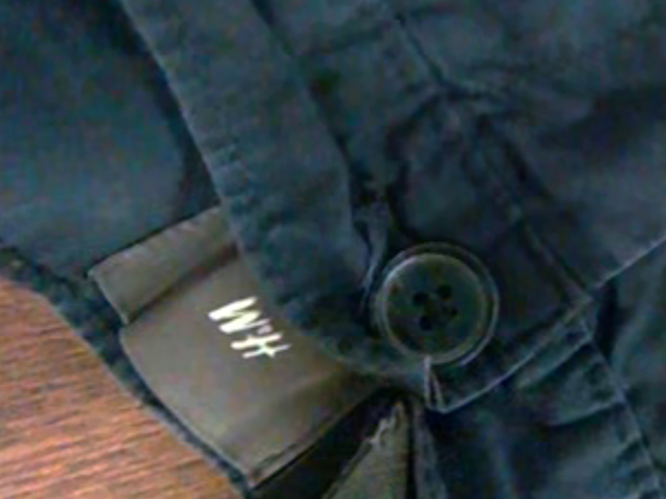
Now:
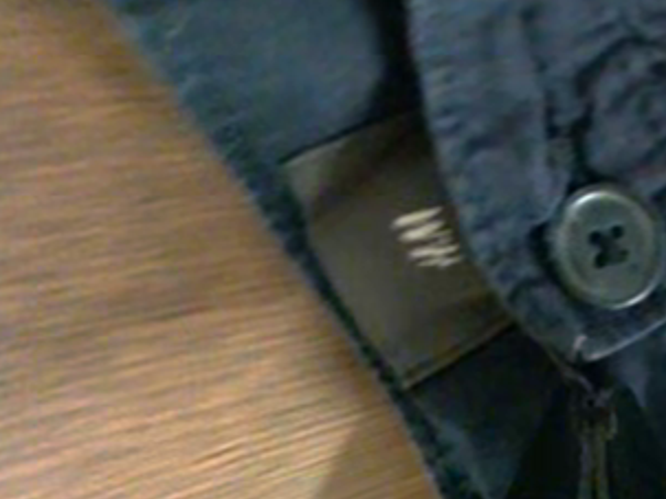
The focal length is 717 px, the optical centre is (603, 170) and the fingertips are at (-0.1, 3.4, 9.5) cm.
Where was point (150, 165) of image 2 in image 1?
out of view
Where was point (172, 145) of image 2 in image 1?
out of view
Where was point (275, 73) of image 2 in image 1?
[43, 193]
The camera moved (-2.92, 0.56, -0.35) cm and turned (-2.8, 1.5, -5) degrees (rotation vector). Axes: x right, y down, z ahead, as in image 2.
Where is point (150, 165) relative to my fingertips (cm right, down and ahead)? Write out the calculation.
Match in image 1: out of view, so can't triangulate
Depth by eye ≈ 9.4 cm
Right of the camera = (x - centre x) × depth / focal length = (150 - 603) × 9.4 / 717 = -5.9 cm
Down from the camera = (y - centre y) × depth / focal length = (165 - 170) × 9.4 / 717 = -0.1 cm
Offset = (right, down, depth) - fingertips = (-5.9, -0.1, 9.4) - (-0.1, 3.4, 9.5) = (-5.8, -3.5, -0.1) cm
Is that point where the fingertips would close? no
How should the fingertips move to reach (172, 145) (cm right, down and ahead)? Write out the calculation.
Match in image 1: out of view, so can't triangulate
Depth by eye ≈ 9.5 cm
Right of the camera = (x - centre x) × depth / focal length = (172 - 603) × 9.5 / 717 = -5.7 cm
Down from the camera = (y - centre y) × depth / focal length = (145 - 170) × 9.5 / 717 = -0.3 cm
Offset = (right, down, depth) - fingertips = (-5.7, -0.3, 9.5) - (-0.1, 3.4, 9.5) = (-5.6, -3.7, 0.0) cm
Is that point where the fingertips would close? no
